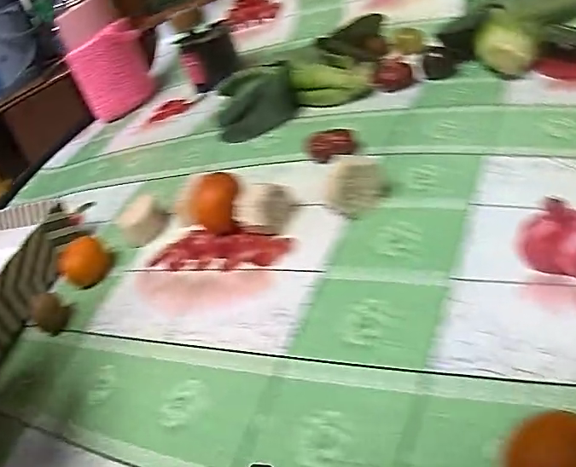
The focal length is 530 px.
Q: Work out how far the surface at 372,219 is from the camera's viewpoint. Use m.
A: It's 0.253 metres away.
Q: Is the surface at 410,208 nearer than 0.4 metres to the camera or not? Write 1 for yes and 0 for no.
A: 1
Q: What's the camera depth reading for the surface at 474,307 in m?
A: Estimated at 0.189 metres.
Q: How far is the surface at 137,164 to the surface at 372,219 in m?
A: The distance is about 0.254 metres.
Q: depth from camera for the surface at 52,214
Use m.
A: It's 0.334 metres away.
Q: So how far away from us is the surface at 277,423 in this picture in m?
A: Depth: 0.181 metres.
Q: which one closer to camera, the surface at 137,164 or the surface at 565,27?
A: Going with the surface at 565,27.
